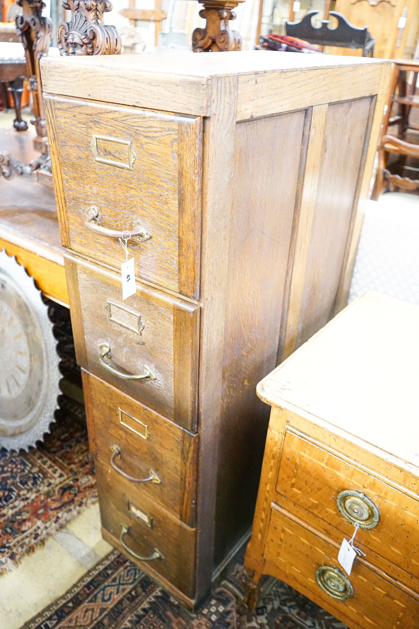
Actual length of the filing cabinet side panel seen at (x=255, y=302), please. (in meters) It measures roughly 1.04 m.
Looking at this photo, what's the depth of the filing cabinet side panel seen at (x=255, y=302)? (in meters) Roughly 1.61 m.
